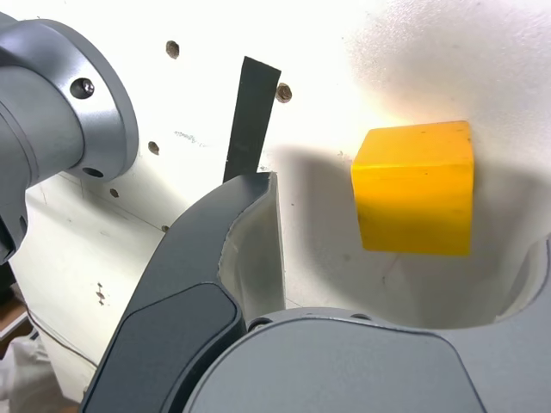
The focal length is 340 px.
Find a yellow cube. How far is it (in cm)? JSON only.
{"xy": [411, 171], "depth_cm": 11.7}
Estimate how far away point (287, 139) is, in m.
0.175
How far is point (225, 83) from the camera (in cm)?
17.1
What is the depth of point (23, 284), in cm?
46.6
